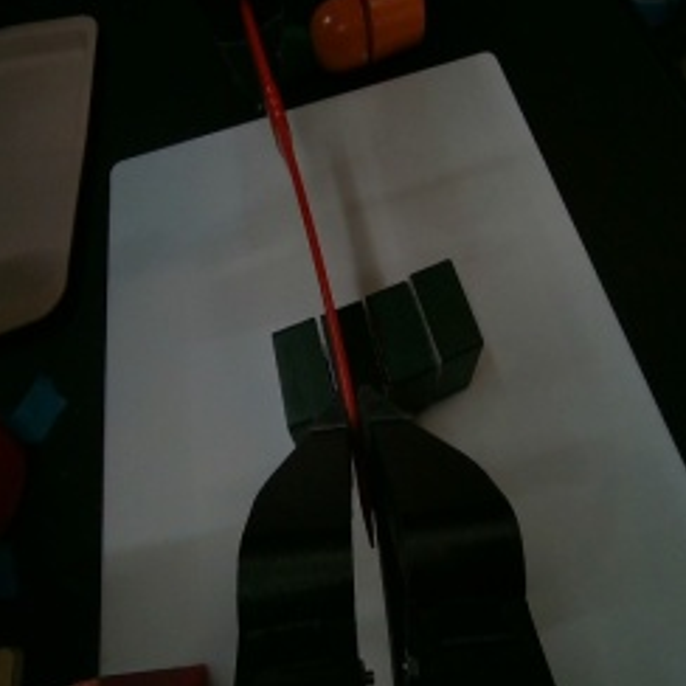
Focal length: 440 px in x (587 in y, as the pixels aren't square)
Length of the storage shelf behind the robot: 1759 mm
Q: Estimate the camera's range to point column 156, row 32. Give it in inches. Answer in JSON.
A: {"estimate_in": 12.4}
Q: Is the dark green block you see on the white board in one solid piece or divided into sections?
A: The dark green block is divided into sections.
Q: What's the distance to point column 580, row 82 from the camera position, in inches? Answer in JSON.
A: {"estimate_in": 10.0}
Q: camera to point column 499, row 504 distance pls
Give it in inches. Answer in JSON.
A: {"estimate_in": 3.1}
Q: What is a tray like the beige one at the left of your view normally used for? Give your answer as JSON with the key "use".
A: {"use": "holding or carrying items"}
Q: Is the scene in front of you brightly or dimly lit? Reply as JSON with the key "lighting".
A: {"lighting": "dim"}
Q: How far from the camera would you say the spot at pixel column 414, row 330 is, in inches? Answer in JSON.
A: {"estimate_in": 6.8}
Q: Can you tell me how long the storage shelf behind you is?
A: The storage shelf behind me is 1759 mm long.
